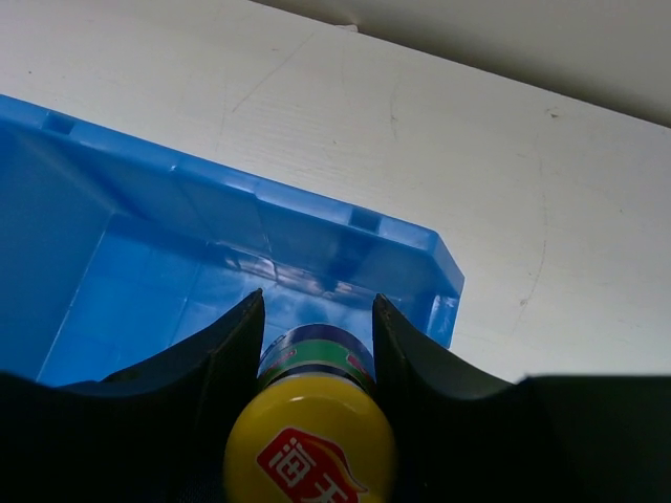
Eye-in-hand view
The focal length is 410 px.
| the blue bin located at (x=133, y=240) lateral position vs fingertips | left 12.8 cm |
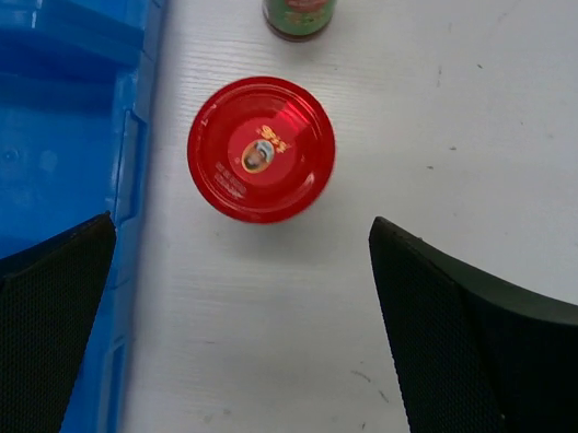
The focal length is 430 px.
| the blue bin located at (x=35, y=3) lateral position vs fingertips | left 10.8 cm |
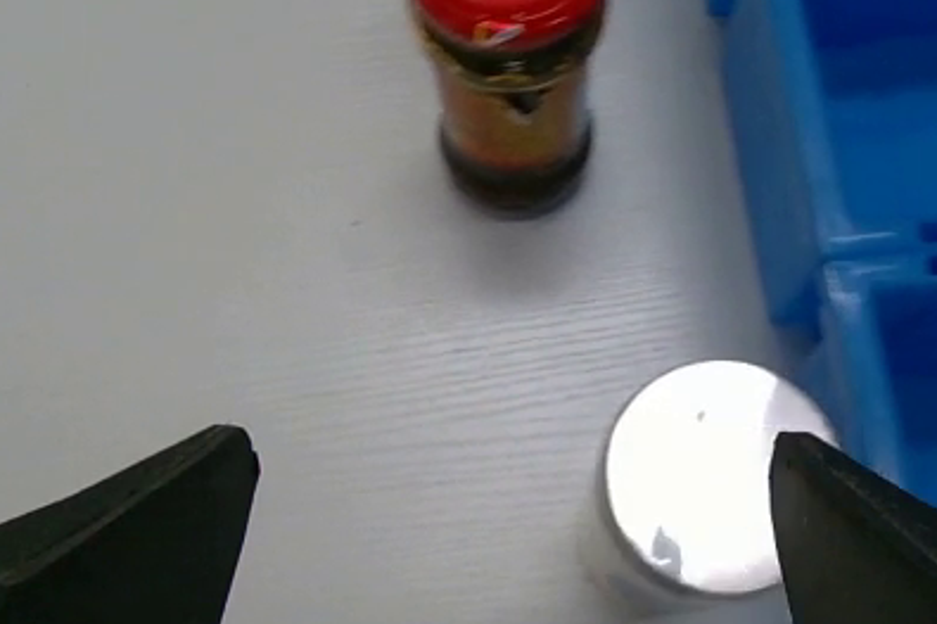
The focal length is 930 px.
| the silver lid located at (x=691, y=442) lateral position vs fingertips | right 4.2 cm |
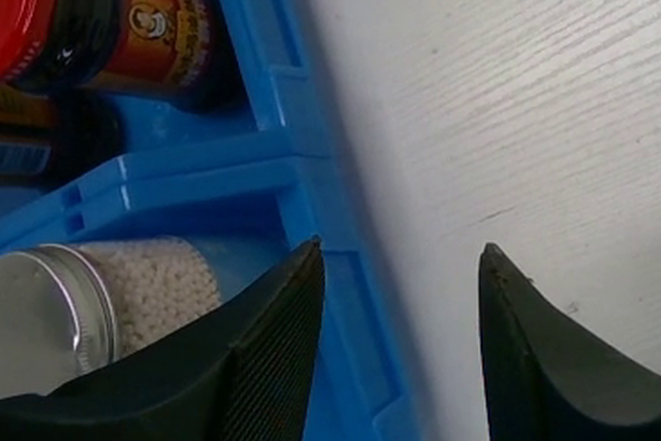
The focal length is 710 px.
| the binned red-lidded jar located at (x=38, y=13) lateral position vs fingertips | left 13.2 cm |
